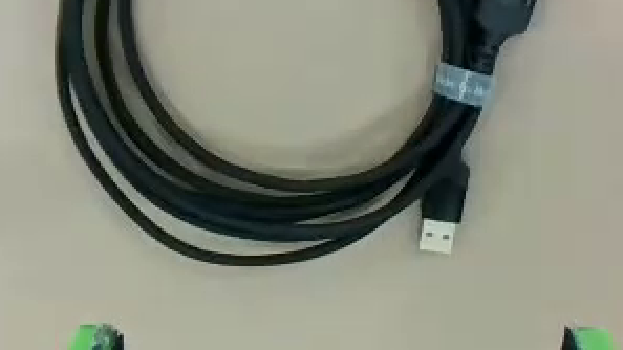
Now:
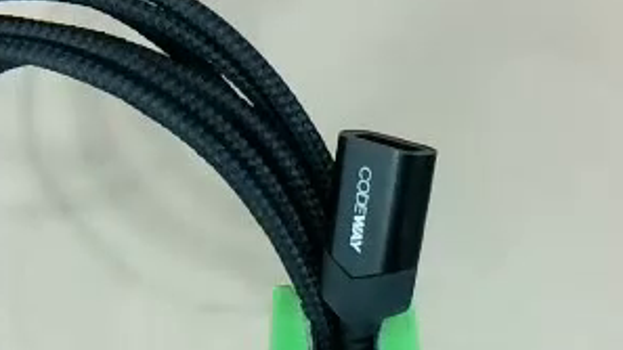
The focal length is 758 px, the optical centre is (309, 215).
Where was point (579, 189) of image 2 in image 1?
[577, 135]
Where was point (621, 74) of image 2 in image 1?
out of view
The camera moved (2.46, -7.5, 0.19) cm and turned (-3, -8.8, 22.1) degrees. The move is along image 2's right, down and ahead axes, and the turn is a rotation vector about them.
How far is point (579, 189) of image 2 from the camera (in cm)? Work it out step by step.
In image 1: (577, 135)
Lens distortion: too large to triangulate
Depth by eye ≈ 24.1 cm
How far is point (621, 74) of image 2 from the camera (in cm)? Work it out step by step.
In image 1: out of view, so can't triangulate
Depth by eye ≈ 22.3 cm
